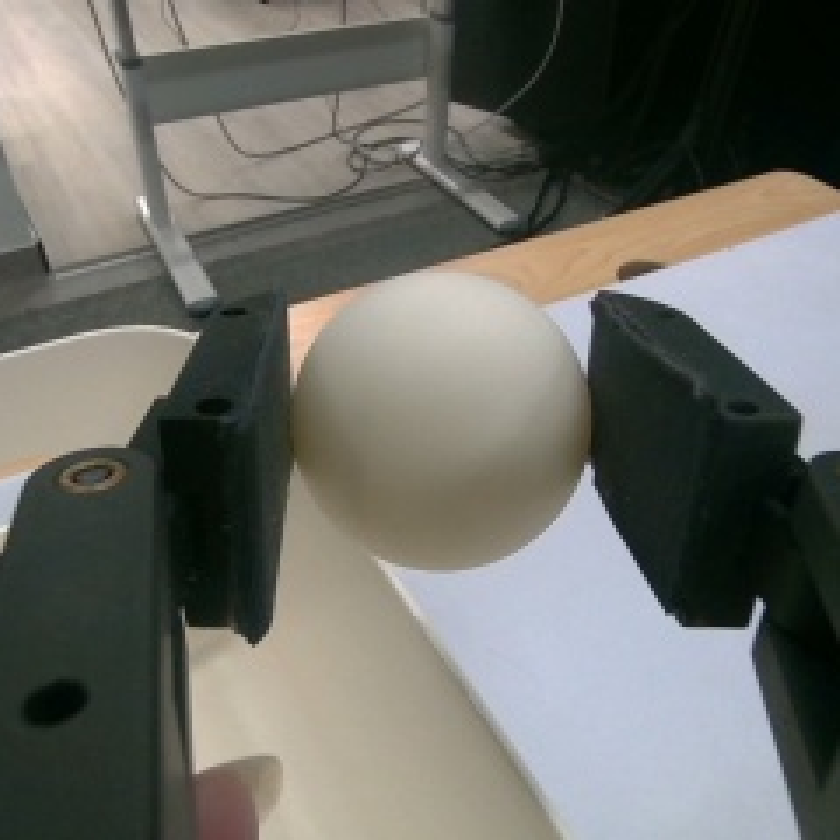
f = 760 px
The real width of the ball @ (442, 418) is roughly 4.3 centimetres.
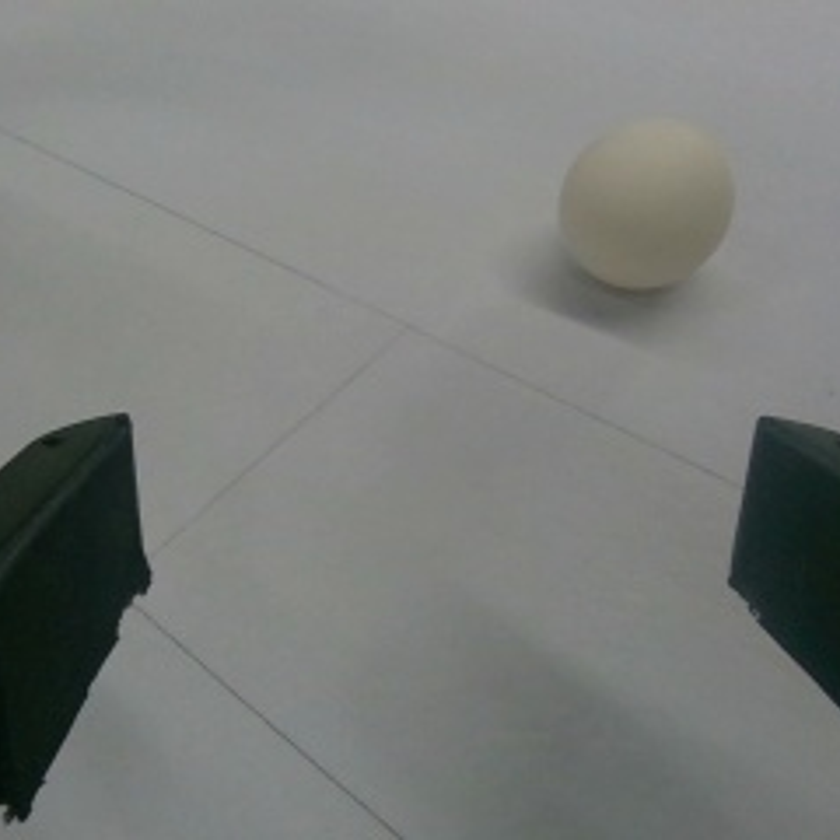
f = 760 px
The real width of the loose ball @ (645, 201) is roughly 3.8 centimetres.
